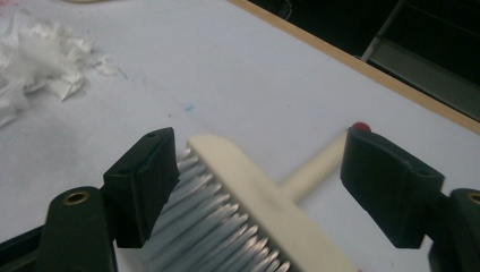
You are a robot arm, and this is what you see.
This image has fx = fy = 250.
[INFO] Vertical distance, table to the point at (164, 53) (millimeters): 0
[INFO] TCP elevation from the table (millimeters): 87
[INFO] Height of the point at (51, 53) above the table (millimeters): 25
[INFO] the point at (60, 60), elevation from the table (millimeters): 17
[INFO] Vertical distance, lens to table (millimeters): 171
